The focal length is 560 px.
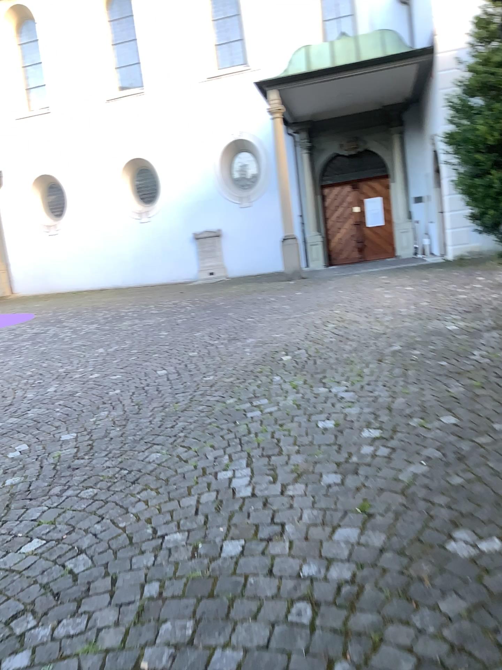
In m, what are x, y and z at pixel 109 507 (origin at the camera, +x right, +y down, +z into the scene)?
(-0.68, 0.87, 2.69)

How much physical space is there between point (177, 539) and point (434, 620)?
1.06m

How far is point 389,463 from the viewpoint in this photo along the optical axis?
2.69 m

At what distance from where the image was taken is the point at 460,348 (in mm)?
4469

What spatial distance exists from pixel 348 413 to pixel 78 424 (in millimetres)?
2028

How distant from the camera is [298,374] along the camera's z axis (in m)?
4.50

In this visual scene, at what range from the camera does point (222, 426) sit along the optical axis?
356 cm

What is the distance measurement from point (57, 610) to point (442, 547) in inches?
54.7

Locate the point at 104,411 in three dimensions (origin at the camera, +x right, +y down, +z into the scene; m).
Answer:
(-1.15, 0.66, 4.40)

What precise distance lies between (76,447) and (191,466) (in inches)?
40.5

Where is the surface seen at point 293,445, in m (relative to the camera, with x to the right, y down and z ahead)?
(0.24, 0.65, 3.07)

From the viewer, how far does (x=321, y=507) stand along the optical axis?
236 cm

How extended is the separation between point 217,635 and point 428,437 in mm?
1630

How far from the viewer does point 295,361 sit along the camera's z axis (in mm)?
4953

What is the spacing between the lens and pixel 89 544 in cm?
238

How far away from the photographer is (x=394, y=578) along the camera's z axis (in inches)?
73.3

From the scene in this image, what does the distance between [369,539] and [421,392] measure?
66.6 inches

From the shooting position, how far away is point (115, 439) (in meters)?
3.67
